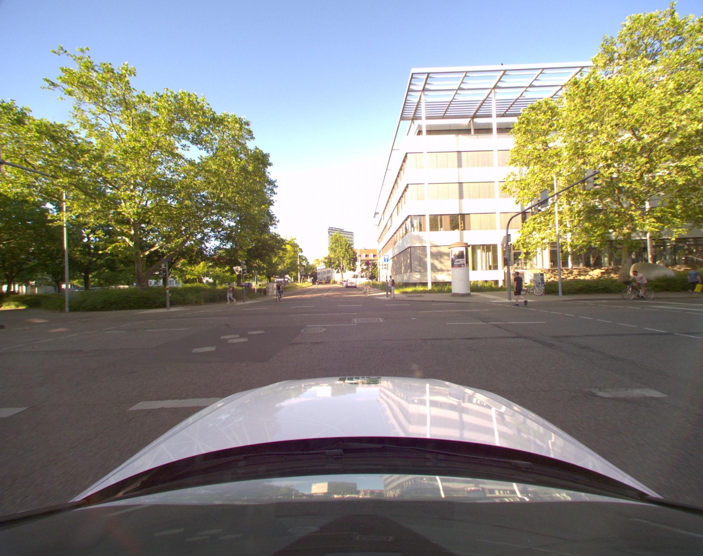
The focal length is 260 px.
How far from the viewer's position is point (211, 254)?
29.1 metres

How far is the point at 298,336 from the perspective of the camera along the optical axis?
7.34 metres

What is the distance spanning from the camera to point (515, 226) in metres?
31.5

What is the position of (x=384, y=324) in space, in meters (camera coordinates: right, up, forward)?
(0.92, -1.58, 8.70)

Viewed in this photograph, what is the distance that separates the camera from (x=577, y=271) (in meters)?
26.6

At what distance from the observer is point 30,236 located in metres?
23.8

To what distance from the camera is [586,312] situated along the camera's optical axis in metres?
10.4

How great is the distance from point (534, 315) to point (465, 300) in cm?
802

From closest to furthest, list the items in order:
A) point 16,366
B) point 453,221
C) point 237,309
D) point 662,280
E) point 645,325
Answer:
1. point 16,366
2. point 645,325
3. point 237,309
4. point 662,280
5. point 453,221

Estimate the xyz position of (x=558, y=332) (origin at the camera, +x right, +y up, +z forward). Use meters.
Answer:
(5.34, -1.46, 6.94)

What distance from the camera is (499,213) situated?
27.6m

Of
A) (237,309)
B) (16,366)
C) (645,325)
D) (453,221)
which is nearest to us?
(16,366)

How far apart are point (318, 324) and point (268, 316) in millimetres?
3963

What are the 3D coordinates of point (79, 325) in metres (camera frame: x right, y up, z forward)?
(-12.32, -2.15, 11.71)

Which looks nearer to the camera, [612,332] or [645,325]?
[612,332]

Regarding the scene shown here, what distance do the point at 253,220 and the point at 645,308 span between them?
2392cm

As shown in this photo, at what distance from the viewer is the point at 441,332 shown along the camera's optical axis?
733 centimetres

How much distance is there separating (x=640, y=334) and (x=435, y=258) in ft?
83.3

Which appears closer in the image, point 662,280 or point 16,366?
point 16,366

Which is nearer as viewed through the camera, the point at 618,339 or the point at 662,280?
the point at 618,339

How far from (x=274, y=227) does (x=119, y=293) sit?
1610cm

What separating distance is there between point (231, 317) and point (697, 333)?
50.8ft

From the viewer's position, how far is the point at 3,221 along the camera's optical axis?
71.8 ft
